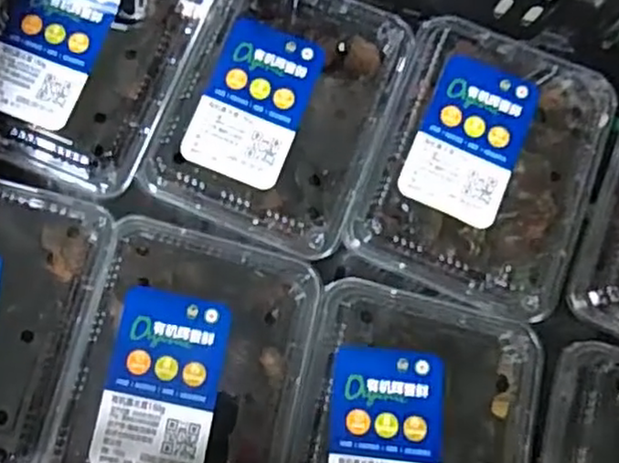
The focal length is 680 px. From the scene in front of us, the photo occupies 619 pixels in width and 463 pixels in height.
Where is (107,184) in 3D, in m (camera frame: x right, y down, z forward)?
(-0.125, -0.029, 0.403)

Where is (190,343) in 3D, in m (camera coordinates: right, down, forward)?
(-0.067, 0.062, 0.370)

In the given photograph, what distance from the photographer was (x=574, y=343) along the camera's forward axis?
17.01 inches

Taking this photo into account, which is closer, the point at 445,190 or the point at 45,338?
the point at 45,338

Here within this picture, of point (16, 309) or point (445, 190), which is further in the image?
point (445, 190)

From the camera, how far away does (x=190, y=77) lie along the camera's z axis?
1.375ft

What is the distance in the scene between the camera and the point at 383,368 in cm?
38.9

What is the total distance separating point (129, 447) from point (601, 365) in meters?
0.266

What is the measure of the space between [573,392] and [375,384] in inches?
4.78

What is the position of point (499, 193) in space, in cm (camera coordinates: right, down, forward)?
(11.0, -2.3, 42.8)

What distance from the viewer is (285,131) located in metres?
0.411

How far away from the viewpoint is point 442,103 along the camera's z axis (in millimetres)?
435

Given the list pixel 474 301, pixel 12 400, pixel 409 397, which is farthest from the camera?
pixel 474 301

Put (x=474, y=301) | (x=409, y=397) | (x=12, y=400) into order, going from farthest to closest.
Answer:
1. (x=474, y=301)
2. (x=409, y=397)
3. (x=12, y=400)

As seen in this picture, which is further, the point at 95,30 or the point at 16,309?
the point at 95,30

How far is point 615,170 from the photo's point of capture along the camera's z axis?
1.535 feet

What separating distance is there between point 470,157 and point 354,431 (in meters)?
0.178

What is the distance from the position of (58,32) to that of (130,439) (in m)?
0.247

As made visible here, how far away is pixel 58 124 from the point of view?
389 mm

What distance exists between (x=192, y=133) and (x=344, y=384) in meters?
0.169

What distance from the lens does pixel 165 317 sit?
37.0 centimetres

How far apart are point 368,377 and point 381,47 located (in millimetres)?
217

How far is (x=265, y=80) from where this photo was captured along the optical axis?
1.363 ft
